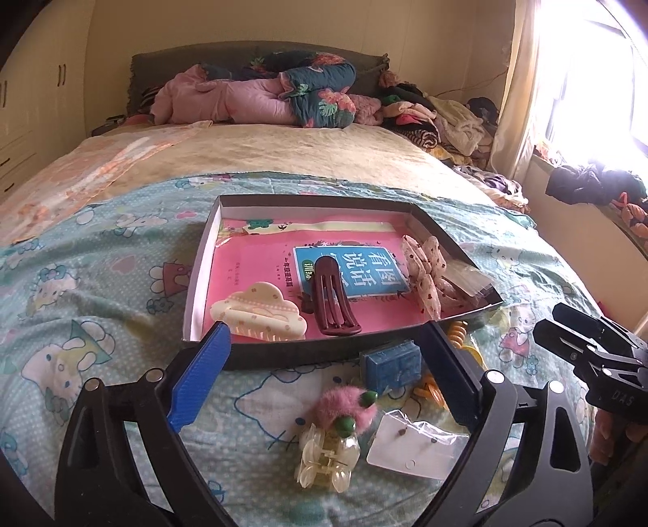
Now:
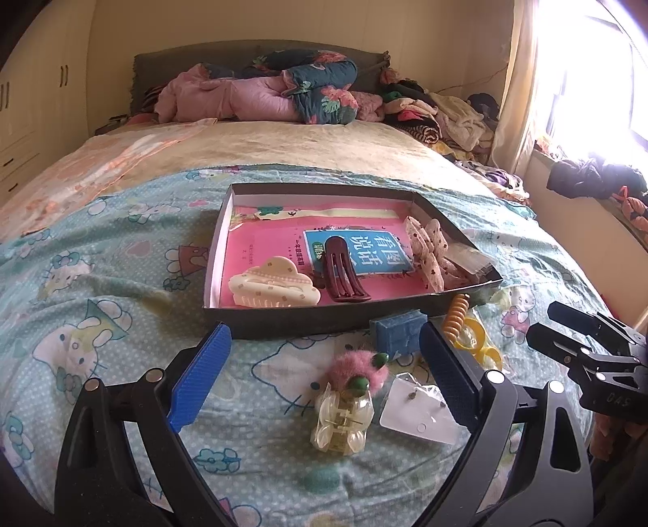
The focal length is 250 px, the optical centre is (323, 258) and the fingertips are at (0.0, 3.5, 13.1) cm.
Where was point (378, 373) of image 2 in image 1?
[366, 412]
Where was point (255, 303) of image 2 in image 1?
[238, 332]
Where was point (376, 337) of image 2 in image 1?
[365, 373]
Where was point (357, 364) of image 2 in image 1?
[343, 404]
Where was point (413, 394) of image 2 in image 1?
[403, 431]
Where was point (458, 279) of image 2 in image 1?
[456, 301]
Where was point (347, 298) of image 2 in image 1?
[335, 330]
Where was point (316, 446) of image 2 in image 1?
[299, 485]
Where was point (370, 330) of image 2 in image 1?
[360, 361]
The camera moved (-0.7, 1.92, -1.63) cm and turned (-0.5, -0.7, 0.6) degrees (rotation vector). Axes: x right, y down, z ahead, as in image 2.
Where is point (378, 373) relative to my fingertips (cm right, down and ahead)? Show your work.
Same point in image 1: (366, 412)
Lens distortion: too large to triangulate
Estimated depth ≈ 15.0 cm
Right of the camera ≈ 3.7 cm
Down from the camera ≈ 7.7 cm
From the fingertips = (right, down, depth) − fingertips = (3.7, 7.7, 15.0) − (0.0, 3.5, 13.1) = (3.7, 4.2, 1.9) cm
Between the fingers? no
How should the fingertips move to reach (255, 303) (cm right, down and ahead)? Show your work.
Same point in image 1: (238, 332)
Lens distortion: too large to triangulate
Estimated depth ≈ 19.8 cm
Right of the camera ≈ -5.6 cm
Down from the camera ≈ 3.7 cm
From the fingertips = (right, down, depth) − fingertips = (-5.6, 3.7, 19.8) − (0.0, 3.5, 13.1) = (-5.6, 0.2, 6.7) cm
Between the fingers? no
